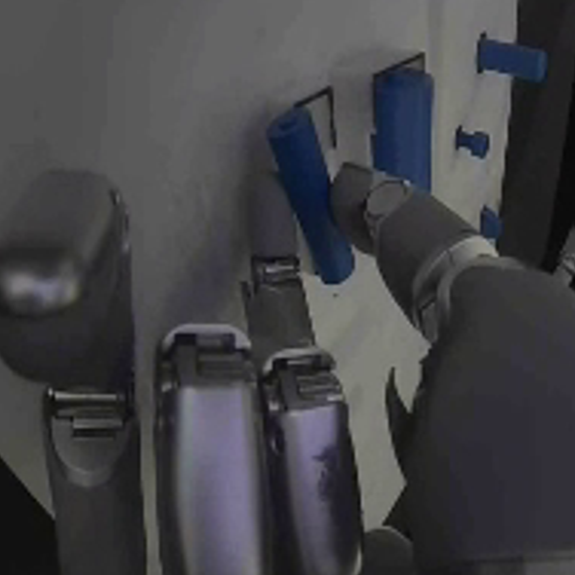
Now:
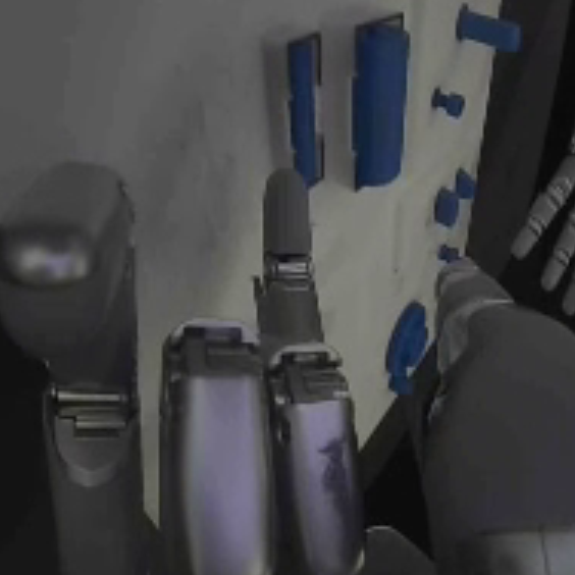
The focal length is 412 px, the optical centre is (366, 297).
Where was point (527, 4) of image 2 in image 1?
[542, 25]
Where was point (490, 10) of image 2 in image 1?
[508, 36]
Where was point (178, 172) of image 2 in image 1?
[176, 266]
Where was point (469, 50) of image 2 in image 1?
[489, 82]
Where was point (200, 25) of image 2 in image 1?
[190, 90]
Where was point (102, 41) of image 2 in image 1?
[70, 123]
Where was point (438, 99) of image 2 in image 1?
[461, 139]
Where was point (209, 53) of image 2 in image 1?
[203, 122]
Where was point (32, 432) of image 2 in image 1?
[31, 566]
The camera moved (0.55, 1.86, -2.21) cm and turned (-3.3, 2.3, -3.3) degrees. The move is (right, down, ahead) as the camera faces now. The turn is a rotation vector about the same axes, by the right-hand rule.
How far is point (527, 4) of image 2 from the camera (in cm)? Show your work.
Same point in image 1: (542, 25)
Lens distortion: too large to triangulate
Depth ≈ 39.6 cm
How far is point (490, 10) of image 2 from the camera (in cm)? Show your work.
Same point in image 1: (508, 36)
Lens distortion: too large to triangulate
Depth ≈ 30.9 cm
